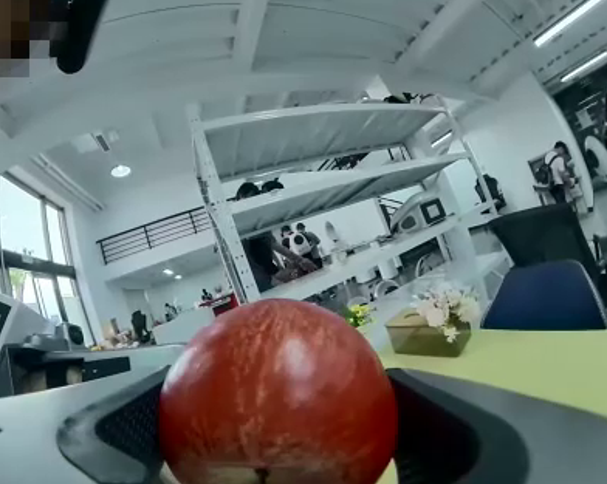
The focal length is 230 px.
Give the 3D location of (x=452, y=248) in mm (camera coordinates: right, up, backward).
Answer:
(1444, -45, -2097)

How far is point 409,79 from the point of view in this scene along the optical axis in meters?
2.52

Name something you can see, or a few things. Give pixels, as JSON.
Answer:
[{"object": "apple", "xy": [277, 410]}]

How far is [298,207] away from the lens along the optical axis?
4.746 feet

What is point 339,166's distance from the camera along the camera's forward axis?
24.983 feet

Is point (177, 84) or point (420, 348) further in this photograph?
point (177, 84)

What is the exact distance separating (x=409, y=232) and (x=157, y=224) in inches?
267.51

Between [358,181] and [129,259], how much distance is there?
697.1 centimetres

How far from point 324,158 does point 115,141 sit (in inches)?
213.36

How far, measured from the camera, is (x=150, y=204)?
241.41 inches

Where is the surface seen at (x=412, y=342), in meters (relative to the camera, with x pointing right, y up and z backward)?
(0.315, -0.280, -0.608)

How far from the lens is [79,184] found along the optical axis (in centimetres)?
453.5

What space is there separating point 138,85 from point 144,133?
14.394 ft

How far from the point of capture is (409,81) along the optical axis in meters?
2.51

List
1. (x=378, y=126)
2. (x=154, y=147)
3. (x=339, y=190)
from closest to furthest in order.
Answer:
(x=339, y=190), (x=378, y=126), (x=154, y=147)

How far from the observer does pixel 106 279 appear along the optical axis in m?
5.33

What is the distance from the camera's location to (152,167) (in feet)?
20.23

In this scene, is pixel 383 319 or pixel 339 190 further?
pixel 339 190
